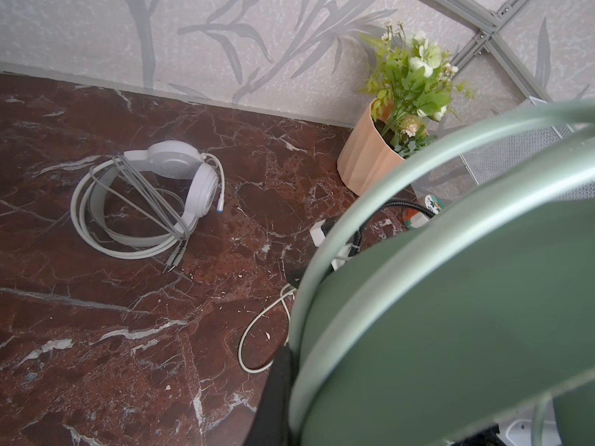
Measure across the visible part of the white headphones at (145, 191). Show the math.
True size ≈ 17.3 cm
Endpoints: (126, 151), (171, 245)
Size in the image = √((171 − 126)² + (245 − 151)²) = 104 px
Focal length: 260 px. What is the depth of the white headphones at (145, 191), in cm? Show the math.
Depth = focal length × true size ÷ size in the image = 260 × 17.3 ÷ 104 = 43.2 cm
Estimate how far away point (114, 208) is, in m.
0.45
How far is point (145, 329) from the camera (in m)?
0.40
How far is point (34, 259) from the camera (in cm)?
37.5
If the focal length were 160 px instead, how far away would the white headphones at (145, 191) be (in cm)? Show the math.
Depth = focal length × true size ÷ size in the image = 160 × 17.3 ÷ 104 = 26.6 cm
